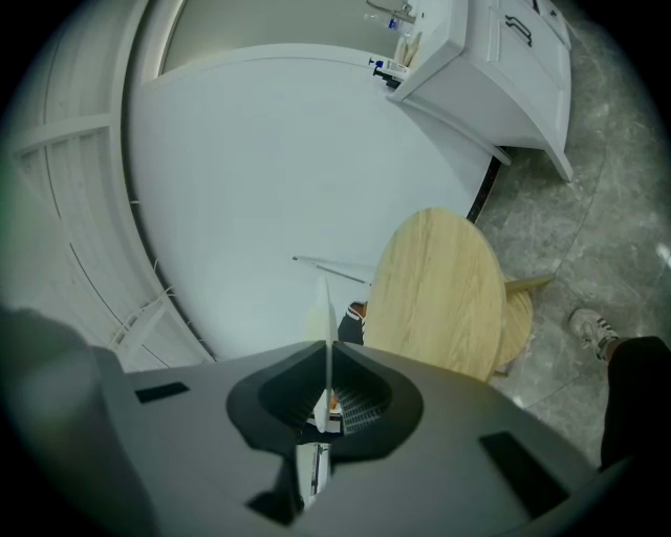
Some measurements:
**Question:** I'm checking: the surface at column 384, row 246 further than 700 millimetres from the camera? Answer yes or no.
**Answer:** yes

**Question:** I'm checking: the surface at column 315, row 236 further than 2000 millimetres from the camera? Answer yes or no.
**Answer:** no

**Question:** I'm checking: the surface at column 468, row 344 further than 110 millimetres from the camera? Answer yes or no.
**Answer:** yes

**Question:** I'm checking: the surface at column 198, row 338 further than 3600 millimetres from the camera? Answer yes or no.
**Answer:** no

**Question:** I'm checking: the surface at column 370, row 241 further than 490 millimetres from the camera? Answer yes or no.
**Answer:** yes

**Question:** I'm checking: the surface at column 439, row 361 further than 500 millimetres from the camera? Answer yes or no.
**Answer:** no

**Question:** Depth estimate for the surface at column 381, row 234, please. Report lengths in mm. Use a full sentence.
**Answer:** Relative to the camera, the surface at column 381, row 234 sits at a depth of 943 millimetres.

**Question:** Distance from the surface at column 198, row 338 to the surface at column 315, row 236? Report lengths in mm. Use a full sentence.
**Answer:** The Euclidean distance from the surface at column 315, row 236 to the surface at column 198, row 338 measures 2827 millimetres.

